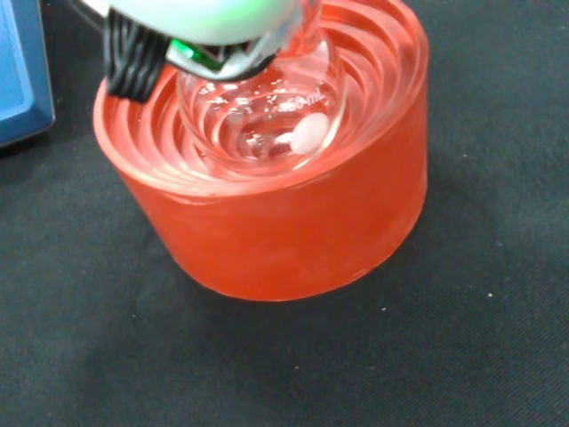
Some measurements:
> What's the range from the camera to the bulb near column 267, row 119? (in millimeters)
151
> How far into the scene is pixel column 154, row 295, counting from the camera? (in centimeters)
17.1
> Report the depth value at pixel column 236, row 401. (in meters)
0.145
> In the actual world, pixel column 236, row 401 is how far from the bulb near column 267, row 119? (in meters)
0.077
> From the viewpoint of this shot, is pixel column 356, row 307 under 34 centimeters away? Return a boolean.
true
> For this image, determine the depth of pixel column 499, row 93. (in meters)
0.197
